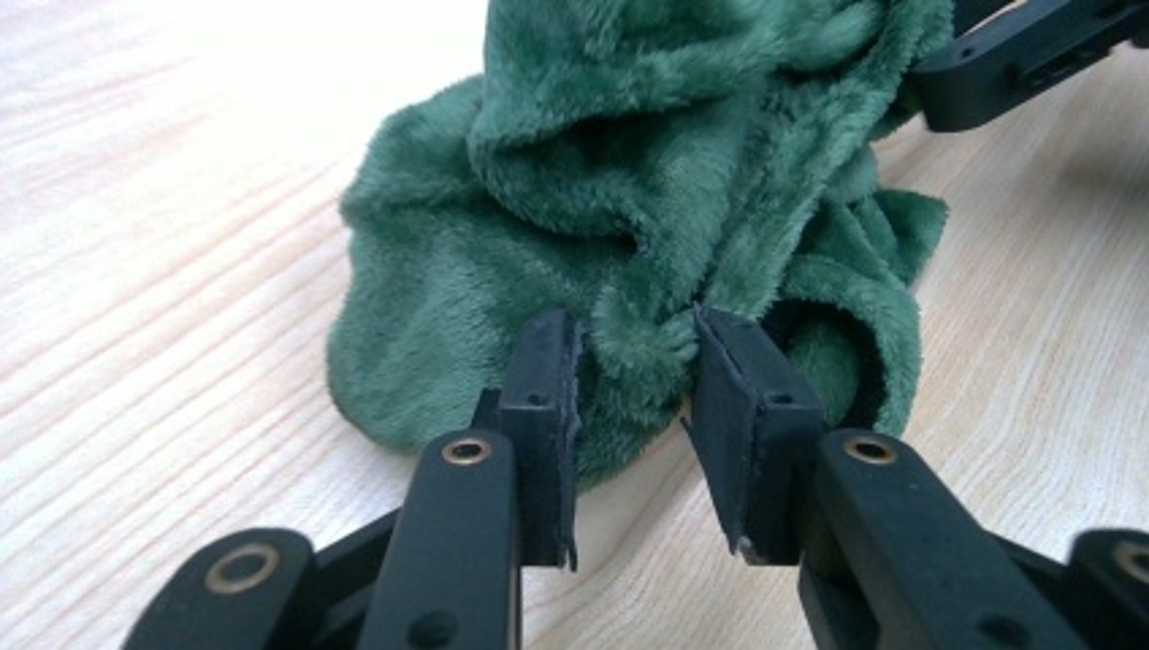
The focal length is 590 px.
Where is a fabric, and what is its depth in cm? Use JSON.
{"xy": [632, 180], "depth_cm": 12.5}
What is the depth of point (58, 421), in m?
0.147
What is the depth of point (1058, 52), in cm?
13.7
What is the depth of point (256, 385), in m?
0.154
